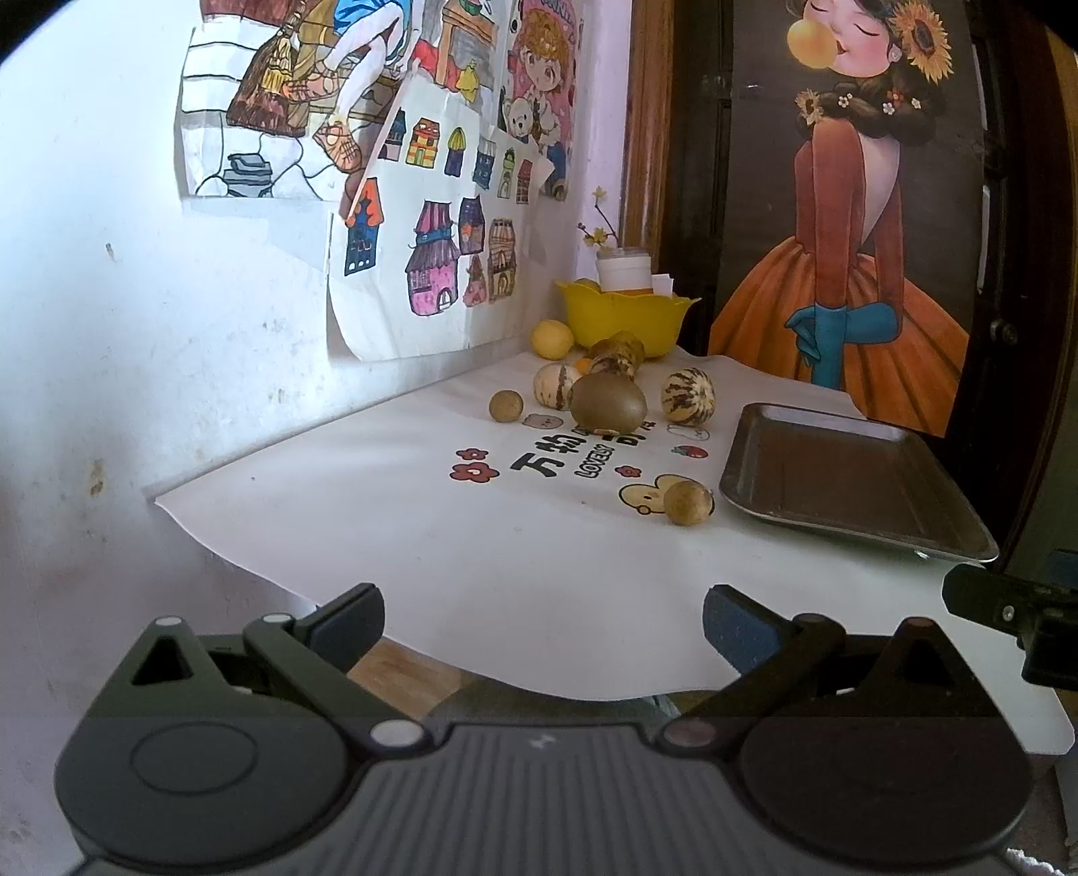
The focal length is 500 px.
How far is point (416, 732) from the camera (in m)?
0.06
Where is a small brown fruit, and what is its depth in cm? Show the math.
Position in the image: (686, 503)
Edges: (666, 514), (710, 492)
Apparent size = sqrt((710 - 666)^2 + (514 - 492)^2) = 49 px
True size: about 2.8 cm
Distance = focal length * true size / apparent size = 500 * 2.8 / 49 = 28.6 cm
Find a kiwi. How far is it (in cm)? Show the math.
Position in the image: (608, 403)
Edges: (571, 399), (647, 406)
Apparent size = sqrt((647 - 571)^2 + (406 - 399)^2) = 76 px
True size: about 6.2 cm
Distance = focal length * true size / apparent size = 500 * 6.2 / 76 = 40.8 cm
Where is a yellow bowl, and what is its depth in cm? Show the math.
Position in the image: (597, 315)
Edges: (567, 310), (680, 329)
Apparent size = sqrt((680 - 567)^2 + (329 - 310)^2) = 115 px
True size: about 16.8 cm
Distance = focal length * true size / apparent size = 500 * 16.8 / 115 = 73.0 cm
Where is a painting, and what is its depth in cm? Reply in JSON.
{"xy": [851, 241], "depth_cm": 80.9}
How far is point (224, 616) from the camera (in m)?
0.29
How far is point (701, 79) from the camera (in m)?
0.79
